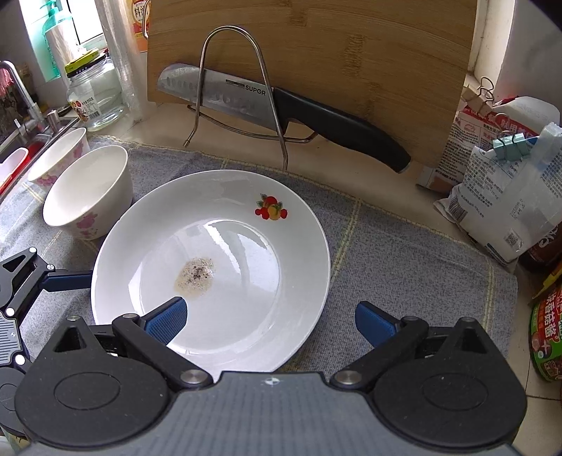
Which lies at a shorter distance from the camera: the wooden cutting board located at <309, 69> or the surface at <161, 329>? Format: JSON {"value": "surface at <161, 329>"}
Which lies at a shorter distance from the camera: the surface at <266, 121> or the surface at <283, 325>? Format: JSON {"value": "surface at <283, 325>"}
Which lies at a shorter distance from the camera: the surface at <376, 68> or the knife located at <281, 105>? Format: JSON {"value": "surface at <376, 68>"}
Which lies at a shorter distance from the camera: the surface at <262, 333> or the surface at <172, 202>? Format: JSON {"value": "surface at <262, 333>"}
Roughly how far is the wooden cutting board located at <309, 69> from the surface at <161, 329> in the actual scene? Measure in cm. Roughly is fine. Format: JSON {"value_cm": 22}
